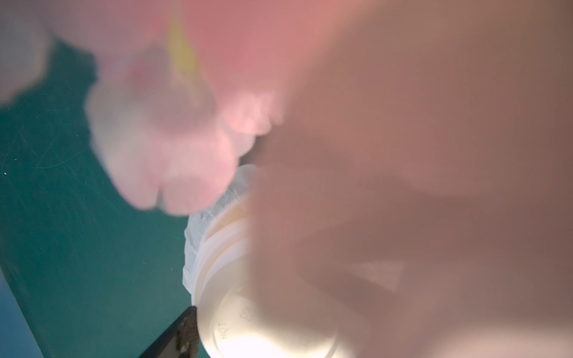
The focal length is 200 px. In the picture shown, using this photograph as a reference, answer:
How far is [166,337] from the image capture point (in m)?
0.072

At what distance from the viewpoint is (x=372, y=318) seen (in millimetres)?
84

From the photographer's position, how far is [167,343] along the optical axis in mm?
69

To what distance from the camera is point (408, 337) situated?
14.7cm

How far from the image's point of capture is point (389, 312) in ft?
0.485

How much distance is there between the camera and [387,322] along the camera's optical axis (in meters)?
0.147

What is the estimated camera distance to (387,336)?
72 mm

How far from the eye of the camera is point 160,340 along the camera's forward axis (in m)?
0.071

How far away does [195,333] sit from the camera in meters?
0.087

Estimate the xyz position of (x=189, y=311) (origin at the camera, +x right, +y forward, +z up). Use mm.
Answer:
(-40, 86, -48)
